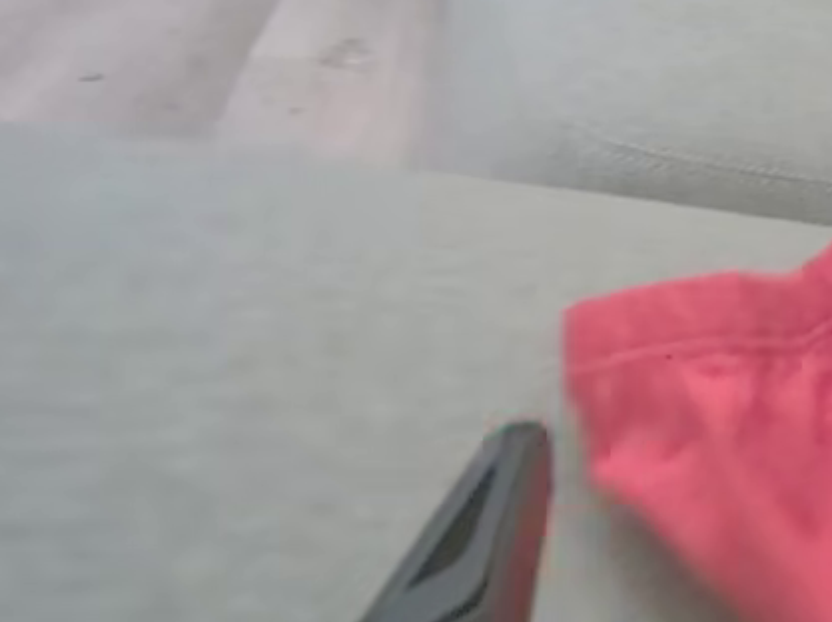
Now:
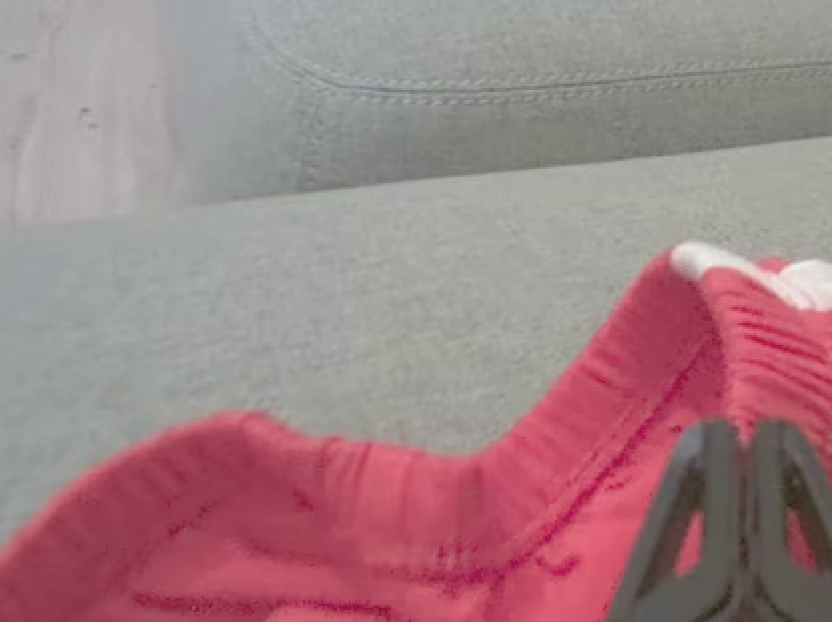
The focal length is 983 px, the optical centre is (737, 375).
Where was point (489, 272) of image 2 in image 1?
[708, 244]
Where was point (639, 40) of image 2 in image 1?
[825, 156]
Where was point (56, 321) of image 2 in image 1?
[423, 202]
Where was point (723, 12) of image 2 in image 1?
out of view
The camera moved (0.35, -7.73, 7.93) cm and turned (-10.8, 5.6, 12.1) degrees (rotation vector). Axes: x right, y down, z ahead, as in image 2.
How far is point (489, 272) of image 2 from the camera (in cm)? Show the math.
In image 1: (708, 244)
Lens distortion: small
Corrected for the turn = (708, 244) rotated by (10.8, -5.6, -12.1) degrees = (560, 67)
Disparity in y = 67 - 272 = -205 px
Pixels from centre = 67 - 375 = -308 px
Depth = (focal length · move down - pixels from centre · move ahead) / disparity = (983 · (-7.73) - (-308) · 7.93) / (-205) = (-7598.59 - (-2442.44)) / (-205) = -5156.15 / (-205) = 25.2 cm
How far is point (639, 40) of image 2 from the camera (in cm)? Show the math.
In image 1: (825, 156)
Lens distortion: small
Corrected for the turn = (825, 156) rotated by (10.8, -5.6, -12.1) degrees = (660, -52)
Disparity in y = -52 - 40 = -92 px
Pixels from centre = -52 - 375 = -427 px
Depth = (focal length · move down - pixels from centre · move ahead) / disparity = (983 · (-7.73) - (-427) · 7.93) / (-92) = (-7598.59 - (-3386.11)) / (-92) = -4212.48 / (-92) = 45.8 cm
